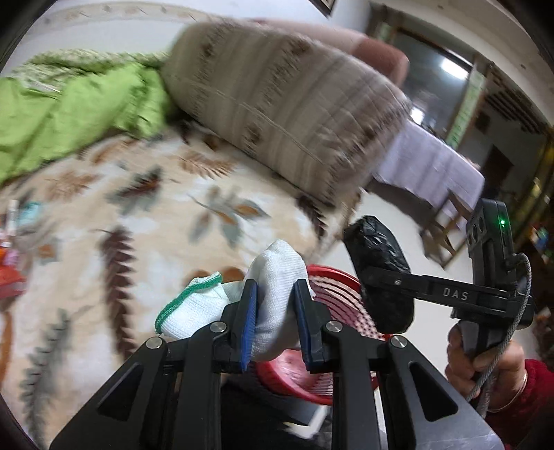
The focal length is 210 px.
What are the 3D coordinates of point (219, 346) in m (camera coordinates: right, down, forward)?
(-0.021, 0.043, 0.069)

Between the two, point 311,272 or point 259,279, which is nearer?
point 259,279

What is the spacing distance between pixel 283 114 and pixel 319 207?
228mm

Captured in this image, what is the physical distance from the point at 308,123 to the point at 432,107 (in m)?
3.82

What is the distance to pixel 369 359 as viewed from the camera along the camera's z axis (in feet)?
0.20

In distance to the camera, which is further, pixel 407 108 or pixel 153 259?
pixel 407 108

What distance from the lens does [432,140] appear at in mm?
1247

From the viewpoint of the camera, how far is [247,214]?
1.239 feet

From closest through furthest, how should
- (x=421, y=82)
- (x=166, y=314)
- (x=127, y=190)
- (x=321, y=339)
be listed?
(x=321, y=339), (x=166, y=314), (x=127, y=190), (x=421, y=82)

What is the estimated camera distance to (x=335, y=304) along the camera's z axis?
34.4 cm

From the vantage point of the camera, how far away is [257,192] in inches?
17.35

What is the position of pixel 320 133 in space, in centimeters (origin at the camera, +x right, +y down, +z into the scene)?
(8.9, -19.6, 39.0)

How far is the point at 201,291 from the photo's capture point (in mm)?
117

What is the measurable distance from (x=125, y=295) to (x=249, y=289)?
0.20 m

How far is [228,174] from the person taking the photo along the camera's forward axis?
1.547 ft

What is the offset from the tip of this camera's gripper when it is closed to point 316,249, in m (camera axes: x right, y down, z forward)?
(0.080, 0.001, 0.289)

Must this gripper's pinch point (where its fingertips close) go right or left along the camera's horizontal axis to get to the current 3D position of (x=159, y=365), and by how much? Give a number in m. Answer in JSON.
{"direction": "left", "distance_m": 0.039}

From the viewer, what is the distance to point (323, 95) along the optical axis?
364 mm

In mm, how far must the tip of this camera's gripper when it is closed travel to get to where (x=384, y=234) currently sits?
118

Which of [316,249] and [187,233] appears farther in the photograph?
[316,249]

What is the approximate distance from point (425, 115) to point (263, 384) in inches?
163.99

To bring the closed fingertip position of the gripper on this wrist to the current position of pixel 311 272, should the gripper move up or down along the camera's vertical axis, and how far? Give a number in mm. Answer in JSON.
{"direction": "down", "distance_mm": 29}

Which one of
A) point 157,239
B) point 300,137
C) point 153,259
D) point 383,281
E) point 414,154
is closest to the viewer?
point 383,281

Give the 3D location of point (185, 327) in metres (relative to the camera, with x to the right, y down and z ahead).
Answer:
(-0.050, 0.053, 0.101)

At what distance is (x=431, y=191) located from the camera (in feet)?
4.76

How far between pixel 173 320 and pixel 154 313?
0.13 metres
